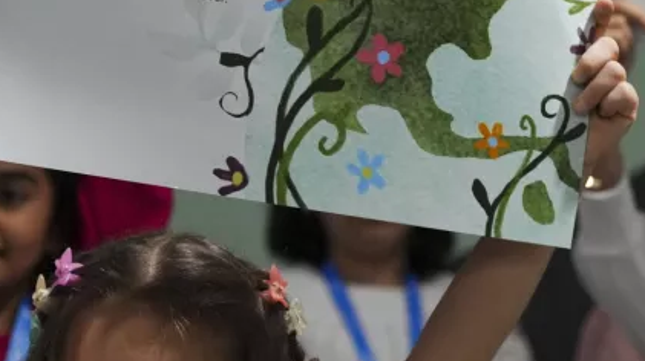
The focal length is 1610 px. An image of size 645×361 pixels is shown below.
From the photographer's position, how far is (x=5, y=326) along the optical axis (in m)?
2.30

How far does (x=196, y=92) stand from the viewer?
5.15ft

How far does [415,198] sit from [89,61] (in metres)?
0.34

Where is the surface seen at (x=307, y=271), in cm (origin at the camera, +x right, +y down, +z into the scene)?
(-3, 16, 281)

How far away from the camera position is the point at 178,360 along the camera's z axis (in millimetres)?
1601

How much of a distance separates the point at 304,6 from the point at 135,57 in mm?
169

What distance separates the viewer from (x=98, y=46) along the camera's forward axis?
1.57m

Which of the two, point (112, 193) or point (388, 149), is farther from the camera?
point (112, 193)

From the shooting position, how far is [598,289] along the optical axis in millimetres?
2591

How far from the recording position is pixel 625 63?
8.18ft

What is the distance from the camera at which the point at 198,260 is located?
1.72 m

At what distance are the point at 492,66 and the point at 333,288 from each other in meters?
1.26

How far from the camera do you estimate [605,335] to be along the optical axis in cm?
281

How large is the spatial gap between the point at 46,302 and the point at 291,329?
258mm

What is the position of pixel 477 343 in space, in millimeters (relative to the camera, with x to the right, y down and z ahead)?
(155, 164, 1617)

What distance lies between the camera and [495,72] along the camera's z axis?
1546mm

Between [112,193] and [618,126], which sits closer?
[618,126]

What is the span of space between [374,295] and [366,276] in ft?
0.14

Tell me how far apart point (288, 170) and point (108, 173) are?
0.56 ft

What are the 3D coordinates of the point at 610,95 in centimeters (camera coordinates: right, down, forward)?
(28, -8, 155)

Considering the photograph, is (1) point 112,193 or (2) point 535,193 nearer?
(2) point 535,193
